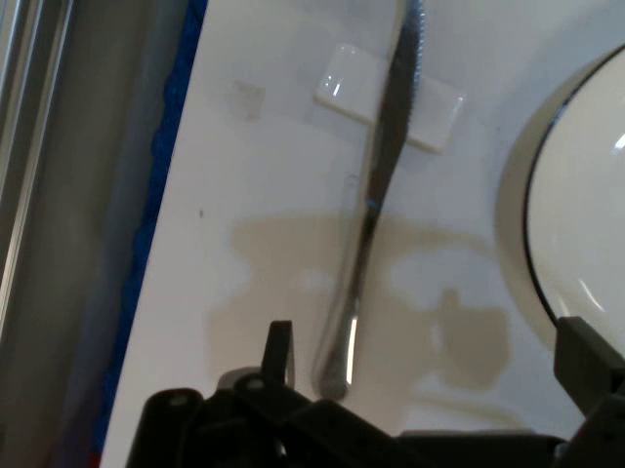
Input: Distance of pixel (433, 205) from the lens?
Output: 315 millimeters
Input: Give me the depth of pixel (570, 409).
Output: 304 millimeters
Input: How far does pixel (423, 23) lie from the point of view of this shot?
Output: 309 millimeters
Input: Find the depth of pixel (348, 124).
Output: 323 millimeters
